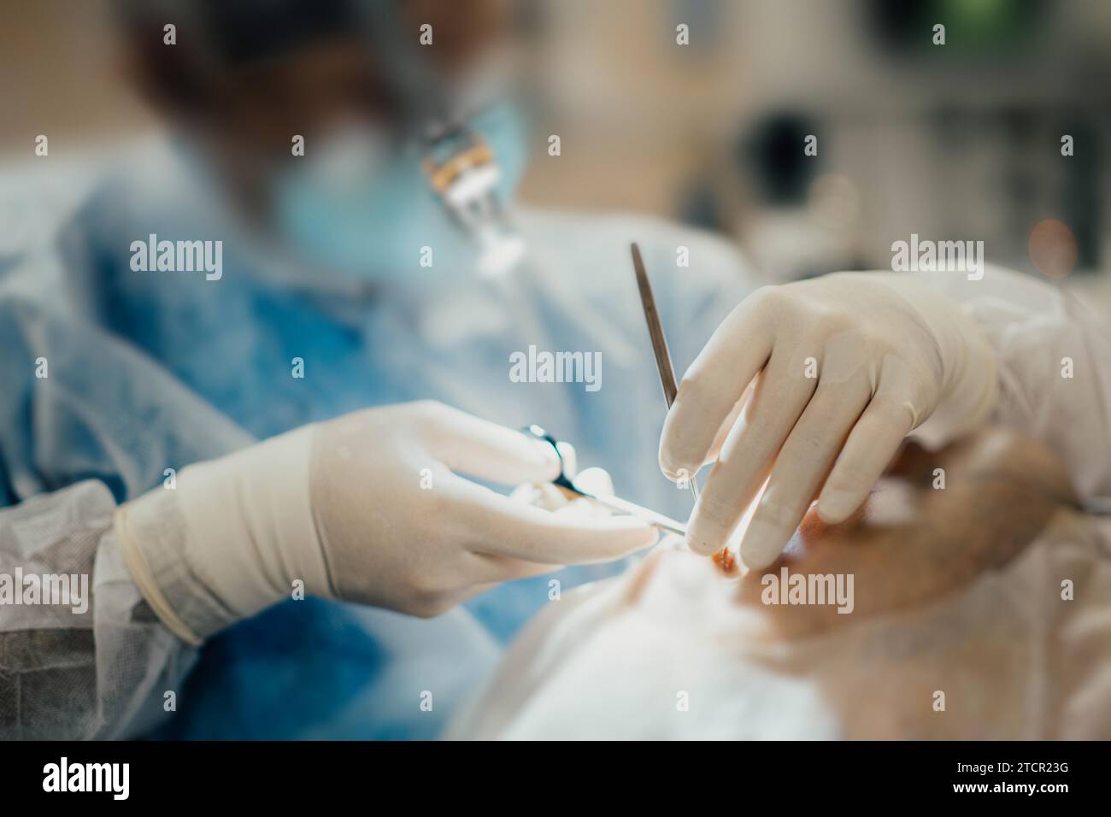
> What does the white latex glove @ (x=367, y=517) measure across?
3.7 inches
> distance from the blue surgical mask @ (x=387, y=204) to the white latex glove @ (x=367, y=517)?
6.7 inches
